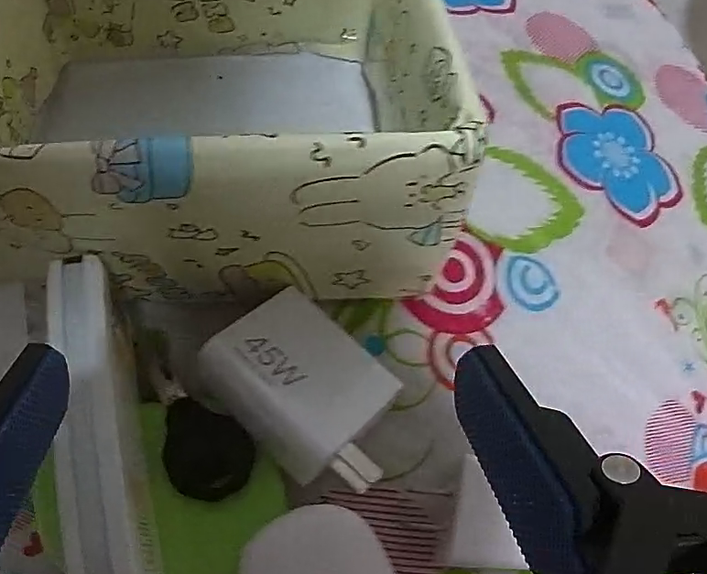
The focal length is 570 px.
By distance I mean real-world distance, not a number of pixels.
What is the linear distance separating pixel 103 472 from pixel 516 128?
9.87 inches

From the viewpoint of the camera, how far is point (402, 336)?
22.6 cm

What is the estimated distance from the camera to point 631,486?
7.6 cm

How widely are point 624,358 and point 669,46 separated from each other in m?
0.258

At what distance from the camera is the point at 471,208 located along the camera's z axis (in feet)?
0.843

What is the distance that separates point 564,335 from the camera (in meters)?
0.232

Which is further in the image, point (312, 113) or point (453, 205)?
point (312, 113)

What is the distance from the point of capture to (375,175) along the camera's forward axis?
0.498 ft

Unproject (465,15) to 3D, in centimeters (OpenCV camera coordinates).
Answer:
(7.8, -17.1, 32.9)

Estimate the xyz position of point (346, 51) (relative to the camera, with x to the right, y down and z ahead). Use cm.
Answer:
(-0.1, -12.4, 28.1)

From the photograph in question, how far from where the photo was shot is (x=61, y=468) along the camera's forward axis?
142mm

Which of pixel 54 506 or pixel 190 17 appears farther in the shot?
pixel 190 17

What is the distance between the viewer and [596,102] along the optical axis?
0.301 metres

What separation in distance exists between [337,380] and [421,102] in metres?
0.098

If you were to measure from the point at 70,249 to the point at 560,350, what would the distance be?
0.643ft

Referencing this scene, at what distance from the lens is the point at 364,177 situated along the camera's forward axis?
0.500 feet

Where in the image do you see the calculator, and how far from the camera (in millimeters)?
[96,444], 146 millimeters

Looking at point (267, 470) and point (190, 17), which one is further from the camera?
point (190, 17)
